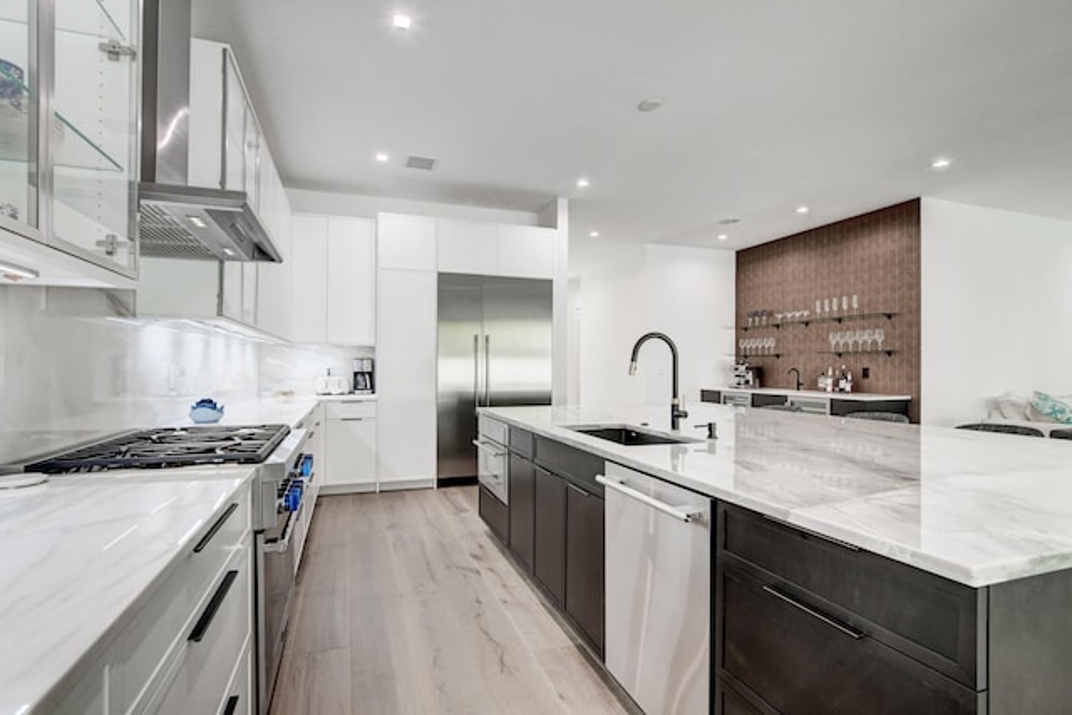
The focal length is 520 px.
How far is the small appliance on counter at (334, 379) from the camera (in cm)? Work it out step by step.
Opposite edges: (315, 381), (349, 381)
True span ≈ 32.0 cm
Apparent span = 349 − 315 = 34 px
Distance from the camera = focal length × true span ÷ apparent span = 520 × 32.0 ÷ 34 = 489.4 cm
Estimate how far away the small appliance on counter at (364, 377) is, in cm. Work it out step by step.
Opposite edges: (363, 357), (363, 394)
True span ≈ 36.0 cm
Apparent span = 394 − 357 = 37 px
Distance from the camera = focal length × true span ÷ apparent span = 520 × 36.0 ÷ 37 = 505.9 cm
